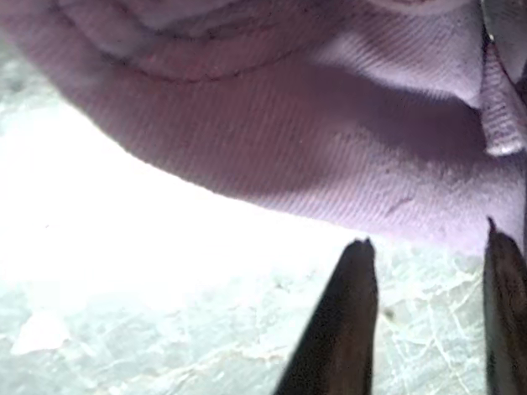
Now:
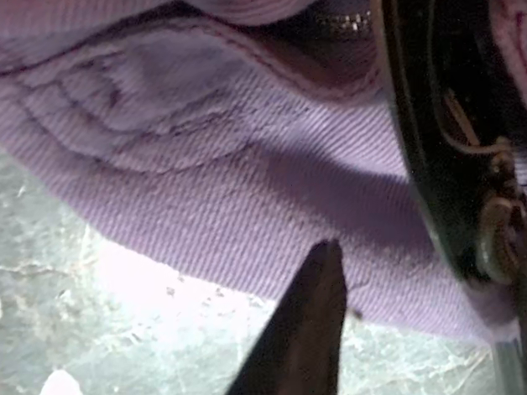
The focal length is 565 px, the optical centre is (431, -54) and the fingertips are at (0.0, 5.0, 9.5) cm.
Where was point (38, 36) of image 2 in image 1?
out of view
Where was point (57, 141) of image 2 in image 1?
[84, 37]
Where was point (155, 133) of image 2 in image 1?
[188, 36]
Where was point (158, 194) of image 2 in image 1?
[193, 104]
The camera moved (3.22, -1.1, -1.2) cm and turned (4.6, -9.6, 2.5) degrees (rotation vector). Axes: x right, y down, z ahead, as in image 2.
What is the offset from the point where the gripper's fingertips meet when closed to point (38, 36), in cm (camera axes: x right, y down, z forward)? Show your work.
Match in image 1: out of view, so can't triangulate
Depth ≈ 10.2 cm
Right of the camera = (x − centre x) × depth ÷ focal length = (38 − 431) × 10.2 ÷ 565 = -7.1 cm
Down from the camera = (y − centre y) × depth ÷ focal length = (36 − (-54)) × 10.2 ÷ 565 = 1.6 cm
From the fingertips = (right, down, depth) − fingertips = (-7.1, 1.6, 10.2) − (0.0, 5.0, 9.5) = (-7.1, -3.4, 0.7) cm
Between the fingers? no
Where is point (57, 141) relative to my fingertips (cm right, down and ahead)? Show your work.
Match in image 1: (84, 37)
Lens distortion: small
Without the rotation = (84, 37) rotated by (-4.6, 9.6, -2.5) degrees = (204, 87)
Parallax in x = 204 − 57 = 147 px
Pixels from centre = 204 − 431 = -227 px
Depth = (focal length × move right − pixels from centre × move ahead) ÷ parallax = (565 × 3.22 − (-227) × (-1.2)) ÷ 147 = (1819.3 − 272.4) ÷ 147 = 1546.9 ÷ 147 = 10.5 cm
Right of the camera ≈ -7.0 cm
Down from the camera ≈ 3.4 cm
From the fingertips = (right, down, depth) − fingertips = (-7.0, 3.4, 10.5) − (0.0, 5.0, 9.5) = (-7.0, -1.6, 1.0) cm
Between the fingers? no
